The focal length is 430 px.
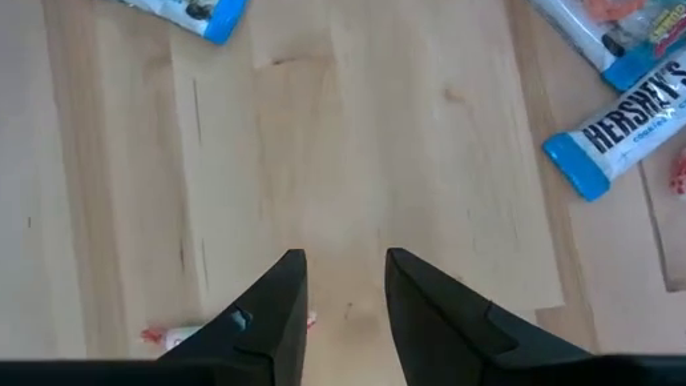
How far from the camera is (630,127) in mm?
198

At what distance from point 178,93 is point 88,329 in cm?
13.8

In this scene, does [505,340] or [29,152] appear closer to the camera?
[505,340]

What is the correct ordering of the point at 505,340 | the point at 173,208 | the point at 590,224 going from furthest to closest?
the point at 173,208, the point at 590,224, the point at 505,340

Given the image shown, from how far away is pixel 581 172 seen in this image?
20.3 centimetres

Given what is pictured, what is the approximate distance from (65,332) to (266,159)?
0.485 feet

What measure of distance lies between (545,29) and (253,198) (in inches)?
6.57

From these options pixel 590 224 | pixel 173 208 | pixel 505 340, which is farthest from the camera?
pixel 173 208

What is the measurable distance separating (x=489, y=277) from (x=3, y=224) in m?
0.269

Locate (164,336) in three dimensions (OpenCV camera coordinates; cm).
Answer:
(-9.4, 7.5, 22.2)

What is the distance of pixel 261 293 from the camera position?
0.078 metres

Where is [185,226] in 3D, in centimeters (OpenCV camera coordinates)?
(-8.4, 1.8, 22.7)

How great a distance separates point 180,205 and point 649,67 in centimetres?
23.4

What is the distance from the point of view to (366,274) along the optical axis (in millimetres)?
216

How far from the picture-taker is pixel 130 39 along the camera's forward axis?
239 mm

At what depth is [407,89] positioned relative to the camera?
0.726ft

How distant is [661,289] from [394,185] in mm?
128

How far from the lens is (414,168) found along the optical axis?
218 mm

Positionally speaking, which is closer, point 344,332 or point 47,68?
point 344,332

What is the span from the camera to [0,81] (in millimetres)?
245

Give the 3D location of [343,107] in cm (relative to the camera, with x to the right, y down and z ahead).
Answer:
(0.0, -4.4, 22.4)

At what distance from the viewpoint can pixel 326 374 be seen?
21.4 centimetres

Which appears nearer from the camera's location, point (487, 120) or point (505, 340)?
point (505, 340)
